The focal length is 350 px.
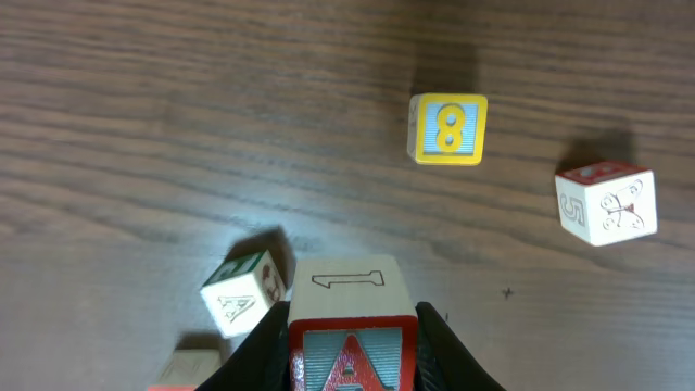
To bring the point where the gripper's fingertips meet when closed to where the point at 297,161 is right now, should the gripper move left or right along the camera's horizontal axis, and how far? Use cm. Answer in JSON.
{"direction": "left", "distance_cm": 2.7}

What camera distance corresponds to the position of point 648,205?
0.160 metres

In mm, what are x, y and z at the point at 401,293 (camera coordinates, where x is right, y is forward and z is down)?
(13, 89, 25)

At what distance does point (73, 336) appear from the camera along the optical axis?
0.220 m

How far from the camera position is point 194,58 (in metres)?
0.177

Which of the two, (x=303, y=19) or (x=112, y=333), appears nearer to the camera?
(x=303, y=19)

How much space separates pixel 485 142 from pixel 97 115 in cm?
20.6

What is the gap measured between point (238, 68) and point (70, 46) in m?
0.086

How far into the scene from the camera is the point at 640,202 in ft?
0.523

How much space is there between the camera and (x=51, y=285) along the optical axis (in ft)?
0.694

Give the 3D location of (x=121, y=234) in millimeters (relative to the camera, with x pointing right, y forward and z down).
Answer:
(-132, 202, 22)

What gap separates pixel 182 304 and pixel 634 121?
0.271 meters

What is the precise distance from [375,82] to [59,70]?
163 millimetres

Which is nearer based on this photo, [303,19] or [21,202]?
[303,19]

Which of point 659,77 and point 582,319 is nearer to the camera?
point 659,77

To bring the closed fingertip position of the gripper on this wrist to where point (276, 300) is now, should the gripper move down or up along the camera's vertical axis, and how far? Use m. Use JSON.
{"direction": "down", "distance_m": 0.022}

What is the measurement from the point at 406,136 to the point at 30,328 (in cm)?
25.9

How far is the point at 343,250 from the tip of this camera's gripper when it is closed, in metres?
0.106

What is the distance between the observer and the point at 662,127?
0.180m

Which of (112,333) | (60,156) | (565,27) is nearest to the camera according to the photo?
(565,27)

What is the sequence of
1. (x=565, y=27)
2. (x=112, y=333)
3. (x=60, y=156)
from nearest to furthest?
(x=565, y=27), (x=60, y=156), (x=112, y=333)

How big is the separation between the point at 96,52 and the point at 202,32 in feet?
0.186

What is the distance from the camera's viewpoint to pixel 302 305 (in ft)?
0.273

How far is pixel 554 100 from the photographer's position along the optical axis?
178mm

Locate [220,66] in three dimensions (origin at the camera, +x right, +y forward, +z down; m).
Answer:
(-0.065, 0.178, -0.065)

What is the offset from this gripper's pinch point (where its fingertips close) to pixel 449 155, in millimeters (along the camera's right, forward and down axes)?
(45, 61, -51)

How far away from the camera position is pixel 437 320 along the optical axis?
0.081 m
